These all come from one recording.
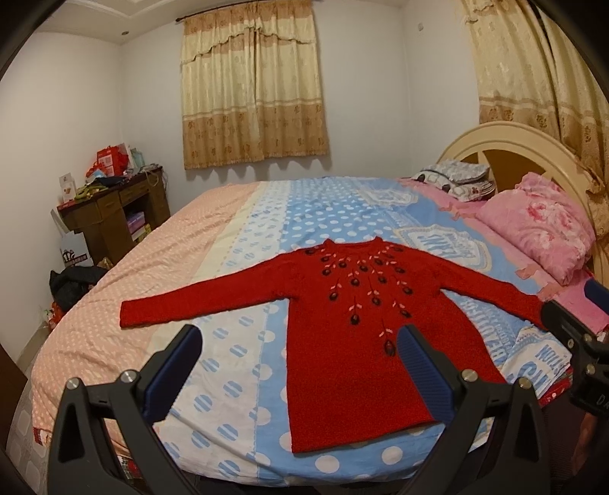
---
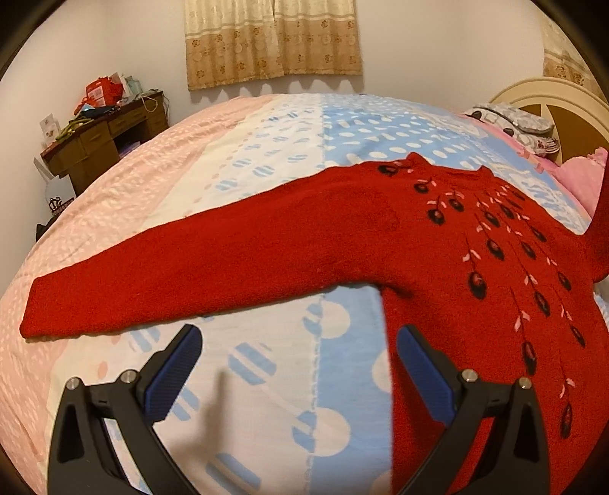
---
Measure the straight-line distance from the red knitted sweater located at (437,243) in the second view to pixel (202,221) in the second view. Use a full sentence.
The vector from the red knitted sweater located at (437,243) in the second view to pixel (202,221) in the second view has a length of 0.228 m.

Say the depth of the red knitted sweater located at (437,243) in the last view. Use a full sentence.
Along the camera's viewing axis, the red knitted sweater located at (437,243) in the last view is 0.181 m out.

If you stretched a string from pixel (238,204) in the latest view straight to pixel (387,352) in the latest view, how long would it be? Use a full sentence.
As the crow flies, pixel (238,204) in the latest view to pixel (387,352) in the latest view is 0.201 m.

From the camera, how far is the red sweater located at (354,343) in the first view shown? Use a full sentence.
Relative to the camera, the red sweater located at (354,343) in the first view shown sits at a depth of 0.349 m.

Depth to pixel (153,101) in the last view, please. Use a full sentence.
The distance between the lens and pixel (153,101) in the last view is 1.411 m.

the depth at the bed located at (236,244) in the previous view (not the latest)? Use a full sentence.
The picture puts the bed located at (236,244) in the previous view (not the latest) at a depth of 0.698 m.

